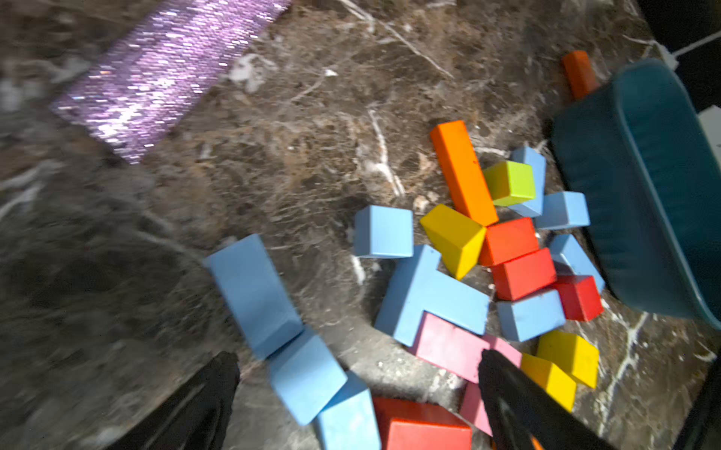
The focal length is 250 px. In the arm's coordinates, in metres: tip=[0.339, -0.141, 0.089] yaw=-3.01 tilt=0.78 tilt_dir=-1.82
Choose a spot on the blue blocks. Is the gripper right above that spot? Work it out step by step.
Blue blocks: at (252, 293)
Going straight down, the gripper lands at: (325, 339)
Gap right in the picture ≈ -0.038 m
Gap up in the picture ≈ 0.023 m
Picture right, in the arm's axes = (cos(yaw), sin(yaw)) = (cos(-3.01), sin(-3.01)) = (-0.991, -0.131)
Picture up, in the arm's axes = (-sin(yaw), cos(yaw)) = (0.131, -0.991)
Move = gap right × picture right + gap up × picture up = -0.038 × (-0.991, -0.131) + 0.023 × (0.131, -0.991) = (0.041, -0.018) m
New position = tip + move = (0.339, -0.141) + (0.041, -0.018) = (0.380, -0.159) m
Distance to move = √(0.041² + (-0.018)²) = 0.045 m
Lined up (within 0.02 m)? 0.045 ≥ 0.02, so no
